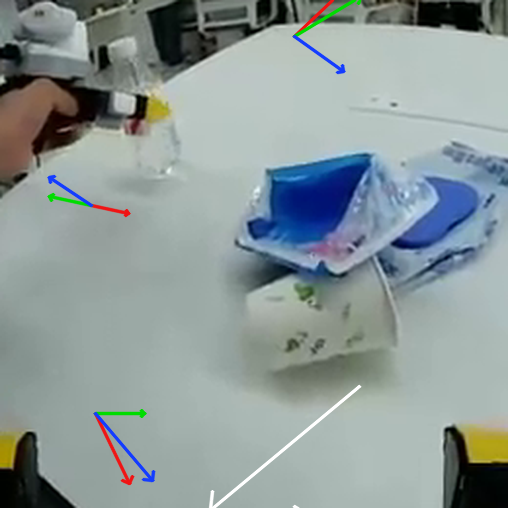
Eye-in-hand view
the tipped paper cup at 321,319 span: 0.087 meters
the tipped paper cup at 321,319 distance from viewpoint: 0.227 meters
